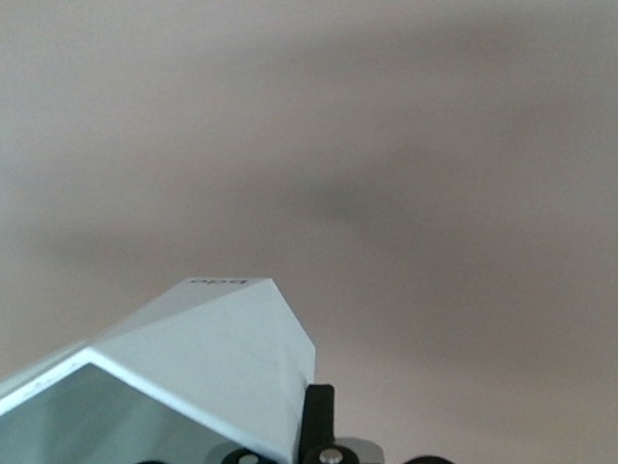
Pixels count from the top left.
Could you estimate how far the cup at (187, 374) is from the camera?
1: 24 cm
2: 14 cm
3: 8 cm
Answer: 2
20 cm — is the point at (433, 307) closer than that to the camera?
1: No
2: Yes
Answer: 1
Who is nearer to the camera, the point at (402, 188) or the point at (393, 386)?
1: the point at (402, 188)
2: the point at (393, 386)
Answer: 1
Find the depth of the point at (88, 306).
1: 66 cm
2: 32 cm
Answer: 1
